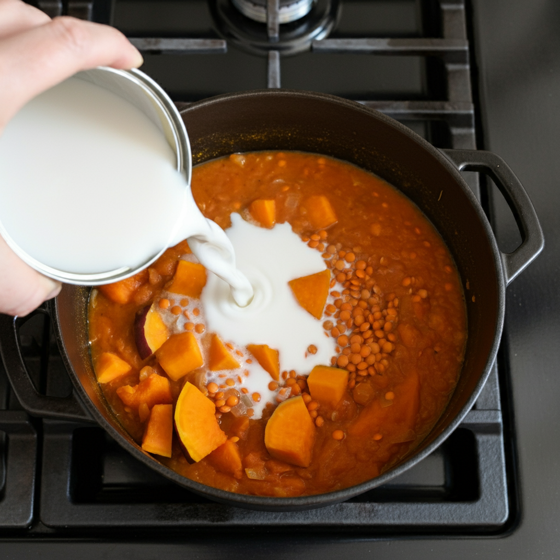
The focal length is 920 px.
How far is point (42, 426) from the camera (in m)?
0.531
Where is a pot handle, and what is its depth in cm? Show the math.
Pixel: (512, 201)
Endpoints: (477, 149), (534, 258)
Size in the image = sqrt((534 - 477)^2 + (258 - 149)^2) = 123 px
Physical size: about 6.8 cm
Depth = focal length * physical size / size in the image = 920 * 6.8 / 123 = 50.9 cm
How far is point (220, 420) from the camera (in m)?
0.536
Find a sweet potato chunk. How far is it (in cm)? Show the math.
Pixel: (197, 423)
Endpoints: (187, 381), (205, 456)
Size in the image = sqrt((205 - 187)^2 + (456 - 381)^2) = 77 px
Physical size: about 4.3 cm
Depth = focal length * physical size / size in the image = 920 * 4.3 / 77 = 51.4 cm
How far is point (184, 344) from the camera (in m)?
0.539
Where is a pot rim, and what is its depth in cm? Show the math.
Pixel: (416, 455)
Endpoints: (221, 502), (436, 149)
Size in the image = sqrt((436 - 221)^2 + (502 - 149)^2) = 413 px
Physical size: about 20.9 cm
Depth = focal length * physical size / size in the image = 920 * 20.9 / 413 = 46.6 cm
